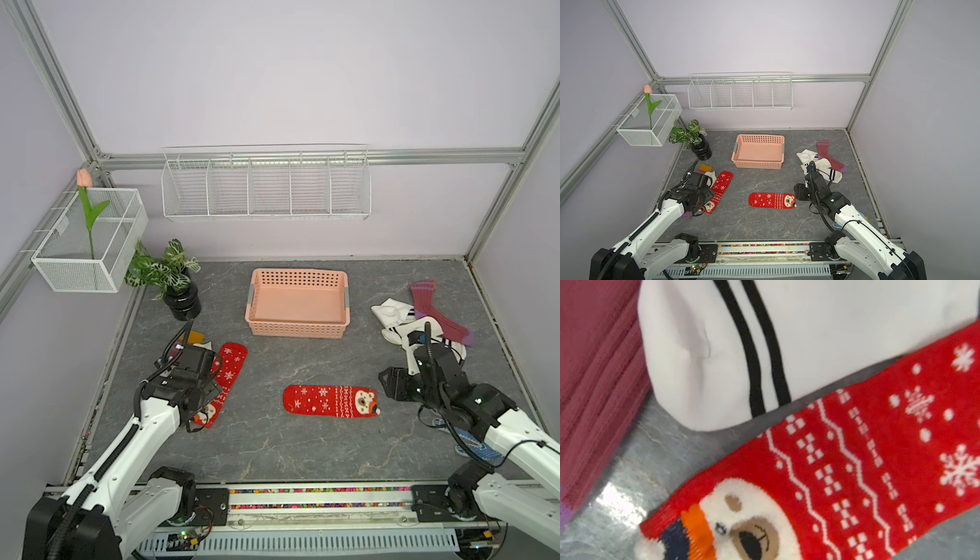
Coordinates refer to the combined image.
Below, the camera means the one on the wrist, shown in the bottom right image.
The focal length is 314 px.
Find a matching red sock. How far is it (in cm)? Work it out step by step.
Pixel: (895, 451)
Opposite edges: (838, 389), (925, 534)
Size in pixels = sqrt((925 - 838)^2 + (534 - 389)^2) = 169 px
True size: about 8.2 cm
Depth = focal length * true size / size in pixels = 314 * 8.2 / 169 = 15.2 cm
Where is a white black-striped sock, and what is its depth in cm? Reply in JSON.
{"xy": [797, 302], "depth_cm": 14.9}
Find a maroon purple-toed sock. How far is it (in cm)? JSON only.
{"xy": [566, 345], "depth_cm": 13.1}
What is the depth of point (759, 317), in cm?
14.6
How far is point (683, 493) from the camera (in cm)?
14.1
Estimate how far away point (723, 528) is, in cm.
14.3
